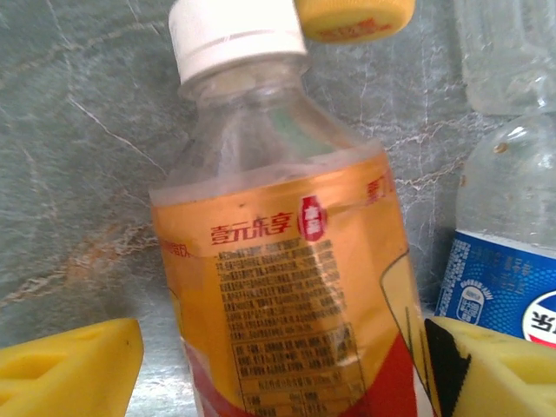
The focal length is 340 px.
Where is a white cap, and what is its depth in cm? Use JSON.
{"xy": [215, 32], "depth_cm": 7.2}
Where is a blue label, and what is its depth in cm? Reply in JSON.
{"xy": [499, 287], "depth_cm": 11.4}
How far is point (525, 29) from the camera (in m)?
0.125
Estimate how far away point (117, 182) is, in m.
0.097
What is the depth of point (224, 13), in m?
0.071
